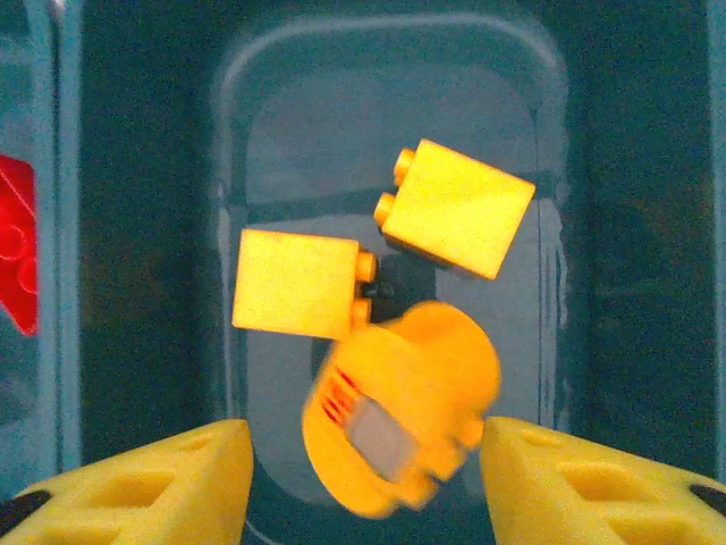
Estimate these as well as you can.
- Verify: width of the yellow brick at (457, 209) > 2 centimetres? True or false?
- true
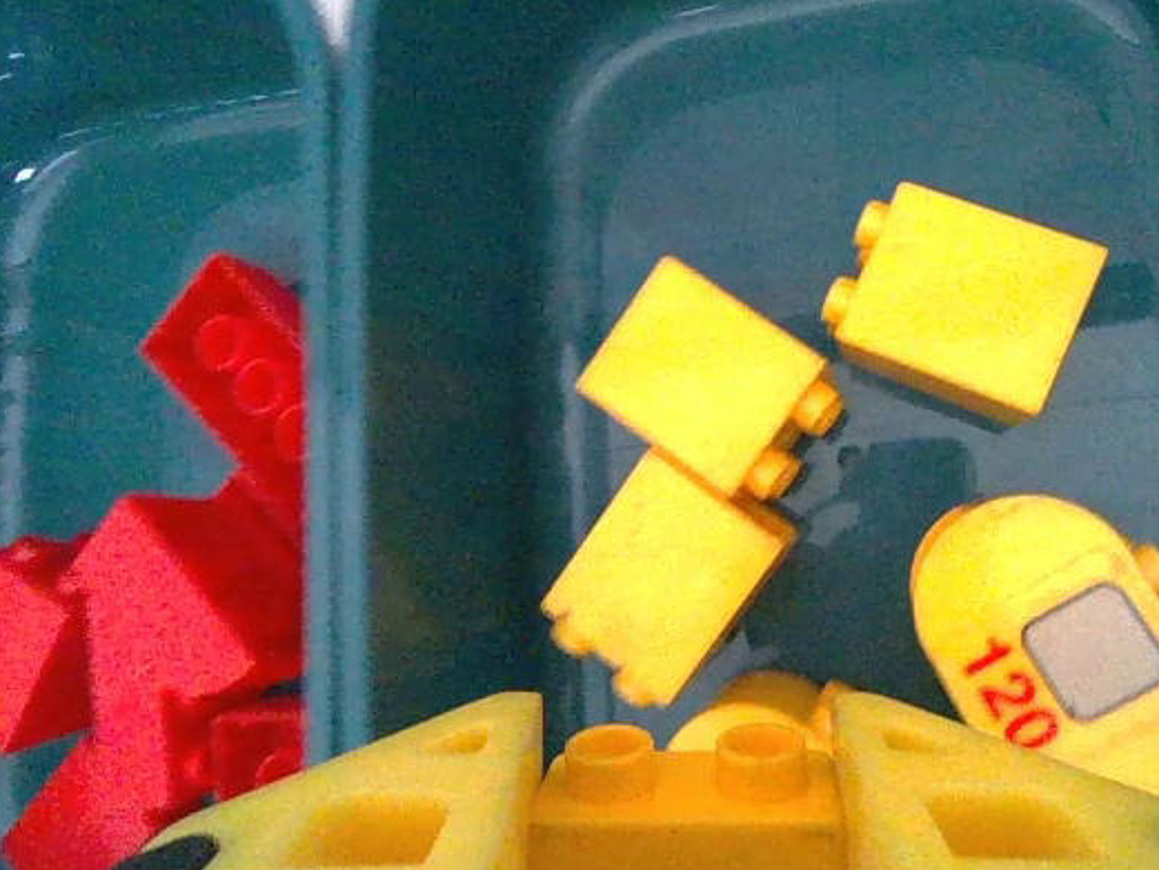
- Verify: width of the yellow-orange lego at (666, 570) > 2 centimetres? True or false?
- true
